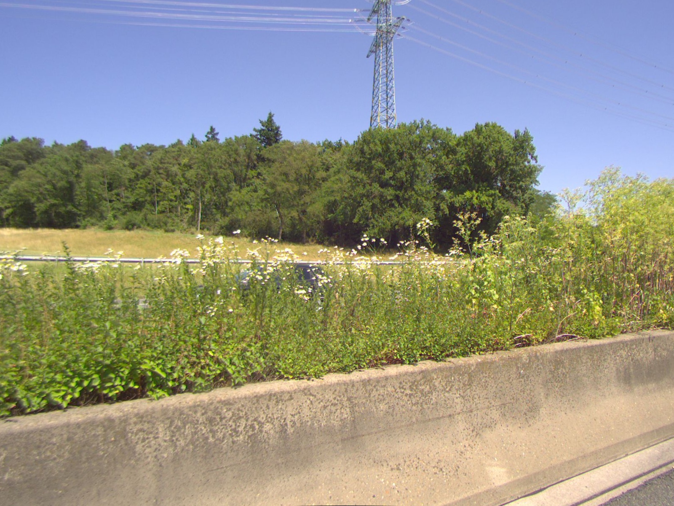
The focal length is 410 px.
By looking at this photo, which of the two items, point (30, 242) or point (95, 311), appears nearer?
point (95, 311)

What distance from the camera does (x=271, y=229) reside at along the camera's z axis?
76.5 metres

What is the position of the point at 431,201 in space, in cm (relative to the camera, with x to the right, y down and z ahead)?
(1471, -767, 6379)

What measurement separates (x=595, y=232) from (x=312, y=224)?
7255cm

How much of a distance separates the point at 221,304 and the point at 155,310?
521 mm

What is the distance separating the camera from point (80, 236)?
72.2 m

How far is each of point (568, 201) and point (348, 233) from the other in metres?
64.4

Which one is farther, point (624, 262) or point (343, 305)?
point (624, 262)

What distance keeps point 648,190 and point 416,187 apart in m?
48.0

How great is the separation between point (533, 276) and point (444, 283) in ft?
2.93

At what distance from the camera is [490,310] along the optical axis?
3663 millimetres

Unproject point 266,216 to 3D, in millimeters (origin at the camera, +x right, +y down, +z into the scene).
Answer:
(-12830, -6240, 75529)

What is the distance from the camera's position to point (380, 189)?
5326 centimetres

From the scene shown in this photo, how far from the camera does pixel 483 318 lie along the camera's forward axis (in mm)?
3801

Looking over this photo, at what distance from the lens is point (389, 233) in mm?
63456

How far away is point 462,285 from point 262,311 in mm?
1840

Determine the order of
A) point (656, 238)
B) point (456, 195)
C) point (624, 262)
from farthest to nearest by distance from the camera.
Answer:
point (456, 195), point (624, 262), point (656, 238)

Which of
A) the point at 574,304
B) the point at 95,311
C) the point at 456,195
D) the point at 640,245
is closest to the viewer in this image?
the point at 95,311

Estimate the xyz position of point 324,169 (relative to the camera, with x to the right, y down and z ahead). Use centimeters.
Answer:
(-216, -1374, 7134)

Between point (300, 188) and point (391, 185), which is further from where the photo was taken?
point (300, 188)

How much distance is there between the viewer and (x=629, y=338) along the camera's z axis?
3.78m

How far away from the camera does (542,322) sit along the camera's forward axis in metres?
3.70

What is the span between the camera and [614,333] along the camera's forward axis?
3.77 metres
